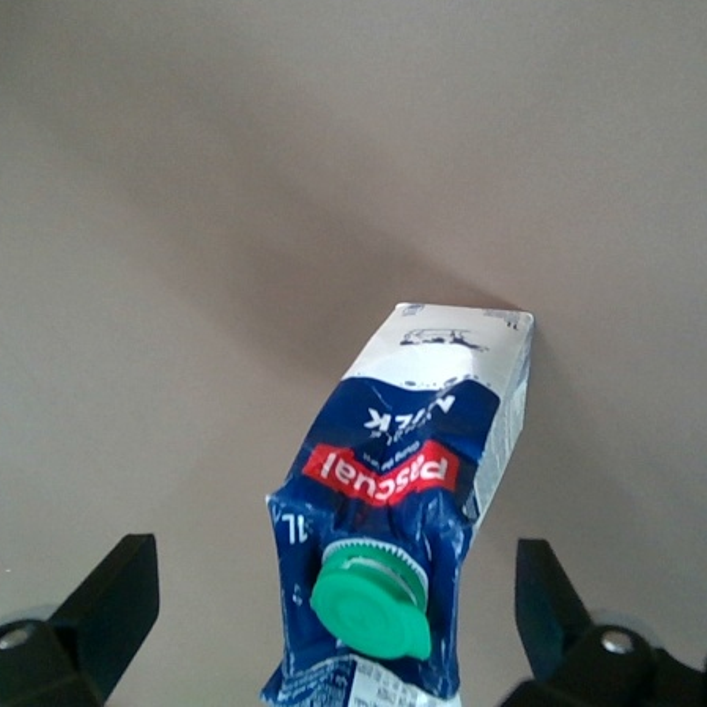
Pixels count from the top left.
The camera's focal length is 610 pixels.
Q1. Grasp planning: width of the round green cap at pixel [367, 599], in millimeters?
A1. Somewhere near 31 millimeters.

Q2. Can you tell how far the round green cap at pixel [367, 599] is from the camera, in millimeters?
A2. Somewhere near 156 millimeters.

